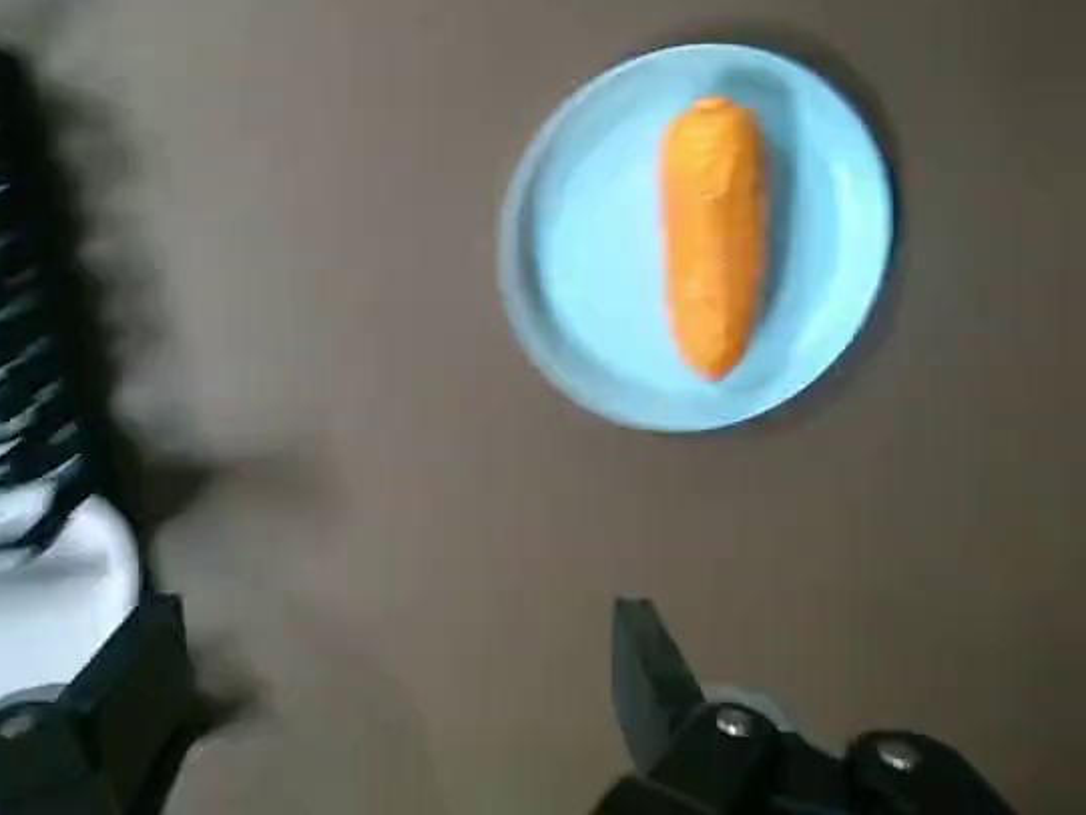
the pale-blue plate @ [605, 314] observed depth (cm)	39.4
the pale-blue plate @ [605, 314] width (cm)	19.0
